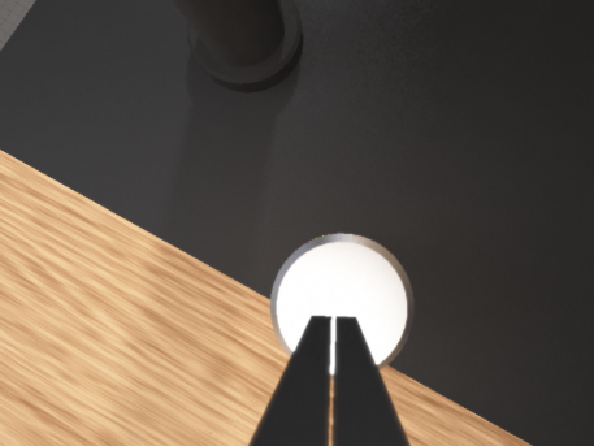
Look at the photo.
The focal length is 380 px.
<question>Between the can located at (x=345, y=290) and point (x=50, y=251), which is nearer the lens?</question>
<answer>The can located at (x=345, y=290)</answer>
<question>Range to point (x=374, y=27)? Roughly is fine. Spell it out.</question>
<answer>Two hundred ninety-nine millimetres</answer>
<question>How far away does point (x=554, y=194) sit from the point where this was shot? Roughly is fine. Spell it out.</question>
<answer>Two hundred seventy-three millimetres</answer>
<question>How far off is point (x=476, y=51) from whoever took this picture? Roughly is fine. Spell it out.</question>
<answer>Two hundred eighty-eight millimetres</answer>
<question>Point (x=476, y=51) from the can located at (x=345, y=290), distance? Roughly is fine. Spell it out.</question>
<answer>Two hundred forty-one millimetres</answer>
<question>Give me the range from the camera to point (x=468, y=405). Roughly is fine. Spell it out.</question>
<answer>Two hundred seventy-two millimetres</answer>
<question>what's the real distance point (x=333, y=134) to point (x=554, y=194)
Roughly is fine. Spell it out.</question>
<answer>One hundred seventy-nine millimetres</answer>
